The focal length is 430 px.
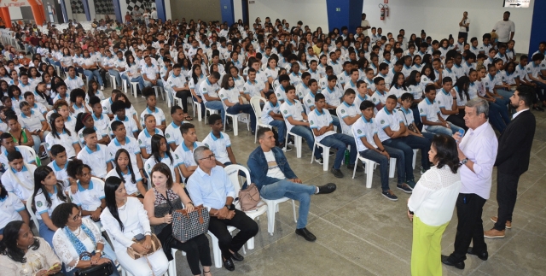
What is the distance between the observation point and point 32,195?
3.66 meters

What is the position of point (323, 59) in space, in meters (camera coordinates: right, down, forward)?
(0.98, -1.52, 8.23)

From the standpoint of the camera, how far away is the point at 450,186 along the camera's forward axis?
2.79m

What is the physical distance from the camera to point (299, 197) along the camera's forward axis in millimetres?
3924

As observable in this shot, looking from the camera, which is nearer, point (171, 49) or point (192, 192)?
point (192, 192)

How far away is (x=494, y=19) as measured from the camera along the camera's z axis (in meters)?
12.5

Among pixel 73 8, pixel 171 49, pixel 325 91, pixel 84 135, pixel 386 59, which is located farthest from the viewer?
pixel 73 8

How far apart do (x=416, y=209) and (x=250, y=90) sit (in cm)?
480

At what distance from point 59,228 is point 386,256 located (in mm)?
2635

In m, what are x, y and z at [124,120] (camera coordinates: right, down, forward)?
(-1.94, -0.22, 5.53)

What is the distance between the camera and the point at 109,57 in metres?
10.5

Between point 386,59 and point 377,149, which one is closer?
point 377,149

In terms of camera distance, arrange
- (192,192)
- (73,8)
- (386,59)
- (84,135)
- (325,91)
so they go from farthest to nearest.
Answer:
(73,8) > (386,59) > (325,91) > (84,135) > (192,192)

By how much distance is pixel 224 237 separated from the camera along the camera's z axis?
3.45 m

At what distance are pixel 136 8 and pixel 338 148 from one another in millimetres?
19137

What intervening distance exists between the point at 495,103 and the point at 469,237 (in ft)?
13.5

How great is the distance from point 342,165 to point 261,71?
2979 mm

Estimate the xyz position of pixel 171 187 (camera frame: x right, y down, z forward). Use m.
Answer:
(-0.84, 0.41, 3.51)

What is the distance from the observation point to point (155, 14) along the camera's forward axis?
19.7 metres

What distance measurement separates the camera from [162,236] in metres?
3.40

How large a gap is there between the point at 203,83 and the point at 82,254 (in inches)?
177

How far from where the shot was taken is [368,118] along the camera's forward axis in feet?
16.5
